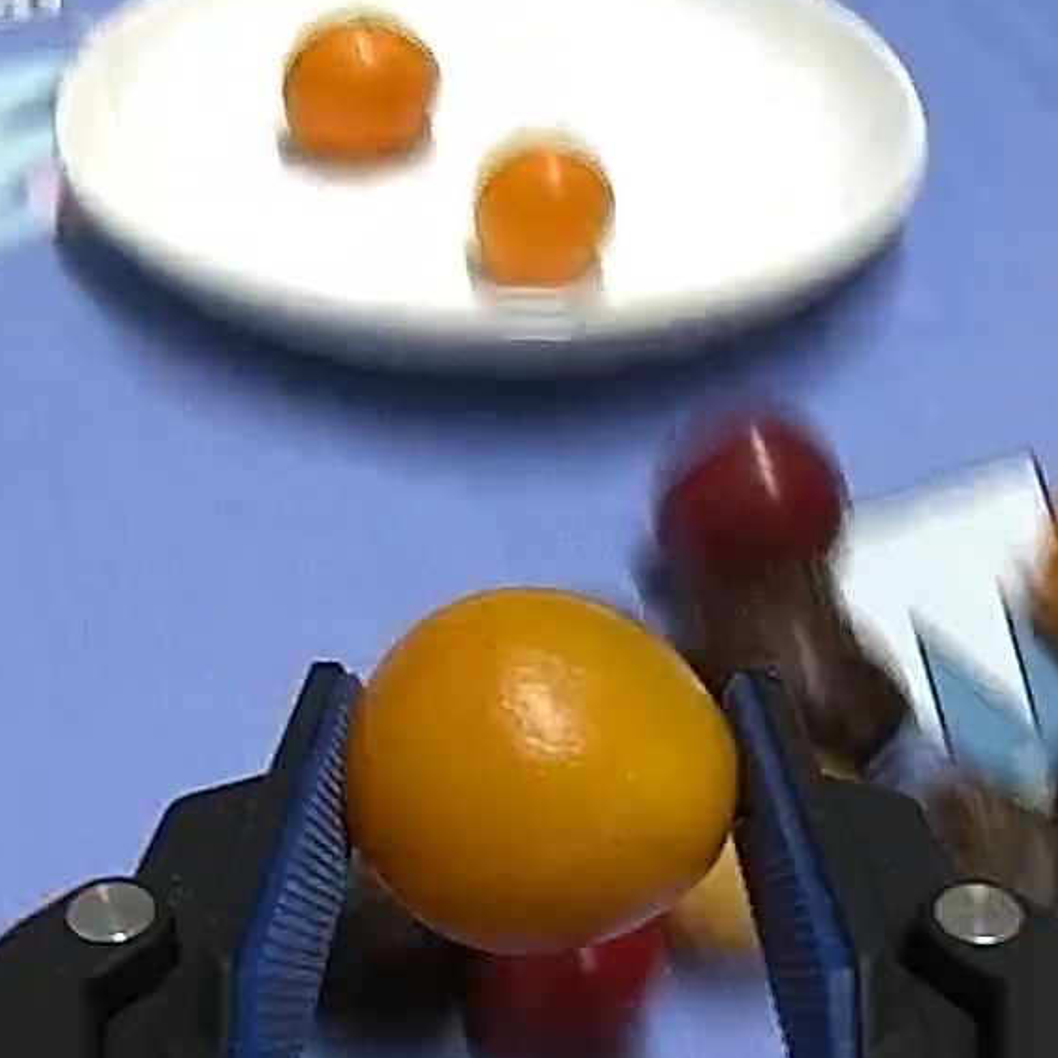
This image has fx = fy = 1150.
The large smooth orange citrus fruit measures 4 centimeters across.
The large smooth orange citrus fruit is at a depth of 10 centimeters.
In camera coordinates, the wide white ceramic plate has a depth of 36 centimeters.
